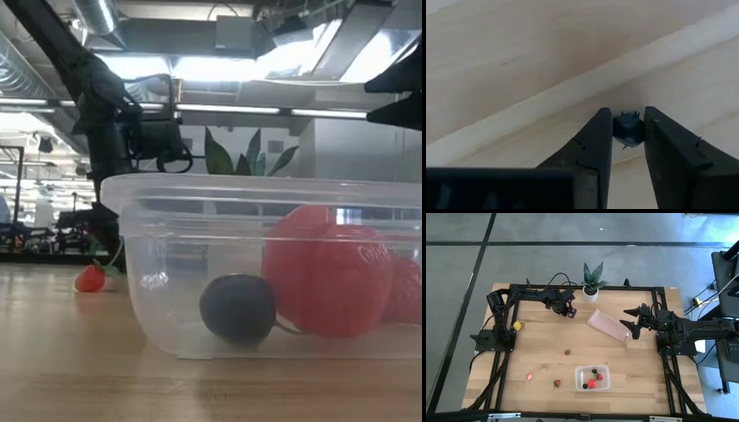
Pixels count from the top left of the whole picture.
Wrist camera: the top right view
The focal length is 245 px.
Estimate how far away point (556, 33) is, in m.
0.102
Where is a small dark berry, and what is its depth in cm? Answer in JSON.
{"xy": [628, 129], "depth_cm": 9.5}
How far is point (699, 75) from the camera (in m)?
0.115
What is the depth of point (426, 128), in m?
0.100
